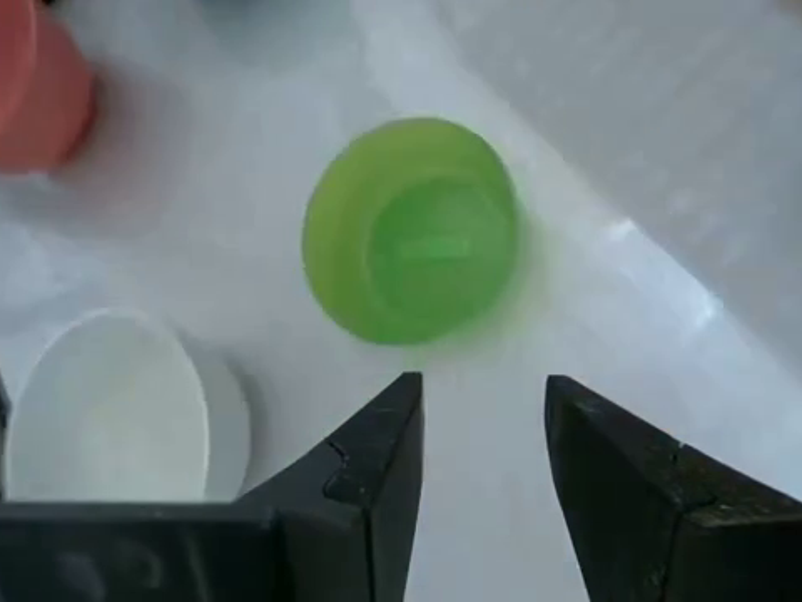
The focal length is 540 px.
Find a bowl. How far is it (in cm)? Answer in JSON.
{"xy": [131, 423], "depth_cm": 37.4}
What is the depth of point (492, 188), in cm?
30.6
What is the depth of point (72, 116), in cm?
42.3
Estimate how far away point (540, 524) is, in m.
0.272
